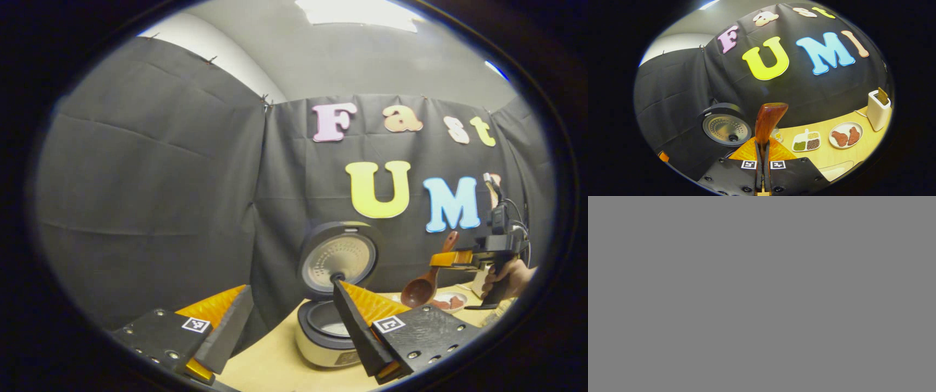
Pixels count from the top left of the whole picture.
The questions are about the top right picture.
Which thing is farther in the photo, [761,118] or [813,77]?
[813,77]

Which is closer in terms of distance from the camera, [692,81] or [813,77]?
[813,77]

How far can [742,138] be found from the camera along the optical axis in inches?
14.03

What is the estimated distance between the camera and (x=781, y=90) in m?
0.631

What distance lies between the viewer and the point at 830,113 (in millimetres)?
521

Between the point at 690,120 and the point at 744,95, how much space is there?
2.366 feet

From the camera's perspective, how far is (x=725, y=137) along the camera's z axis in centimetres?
35.6

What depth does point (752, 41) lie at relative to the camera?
568 millimetres

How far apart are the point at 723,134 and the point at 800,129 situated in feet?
1.745

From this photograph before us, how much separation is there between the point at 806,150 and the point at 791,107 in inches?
15.28

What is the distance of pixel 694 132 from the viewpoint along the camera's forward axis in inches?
25.94

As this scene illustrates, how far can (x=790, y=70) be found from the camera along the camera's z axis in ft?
1.809

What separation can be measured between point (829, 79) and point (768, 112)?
1.981ft

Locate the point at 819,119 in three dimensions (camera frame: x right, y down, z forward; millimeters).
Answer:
(468, 185, 581)

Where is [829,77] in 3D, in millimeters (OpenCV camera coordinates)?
(461, -180, 441)

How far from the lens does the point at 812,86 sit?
527 mm

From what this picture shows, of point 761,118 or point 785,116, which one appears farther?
point 785,116

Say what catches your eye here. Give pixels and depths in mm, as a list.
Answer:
- wooden spoon (767, 121): 95 mm
